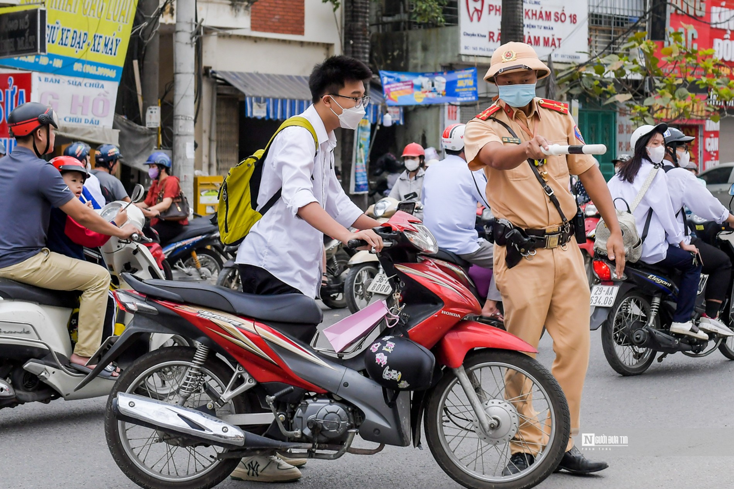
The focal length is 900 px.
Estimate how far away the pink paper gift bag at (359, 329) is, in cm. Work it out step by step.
Edge pixels: (329, 342), (388, 310)
Actual size ≈ 29.4 cm
Size in the image = √((388 - 329)² + (342 - 310)²) = 67 px
Depth = focal length × actual size / size in the image = 900 × 29.4 / 67 = 394.9 cm
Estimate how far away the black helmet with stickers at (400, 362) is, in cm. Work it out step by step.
Edge pixels: (364, 362), (435, 362)
Actual size ≈ 29.3 cm
Size in the image = 435 - 364 = 71 px
Depth = focal length × actual size / size in the image = 900 × 29.3 / 71 = 371.4 cm
